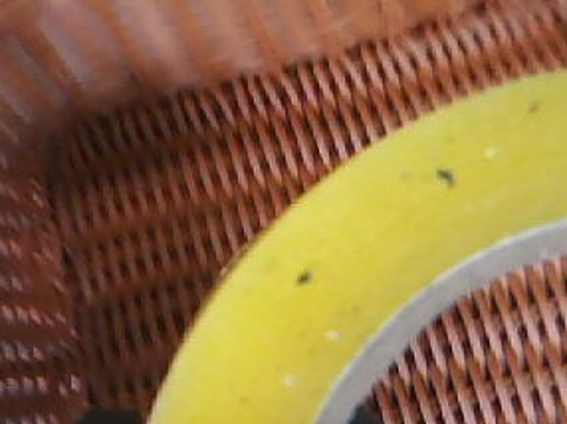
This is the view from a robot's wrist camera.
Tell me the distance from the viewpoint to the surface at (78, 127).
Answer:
316 mm
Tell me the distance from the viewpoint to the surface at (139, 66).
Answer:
313 mm
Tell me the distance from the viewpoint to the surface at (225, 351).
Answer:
88 mm
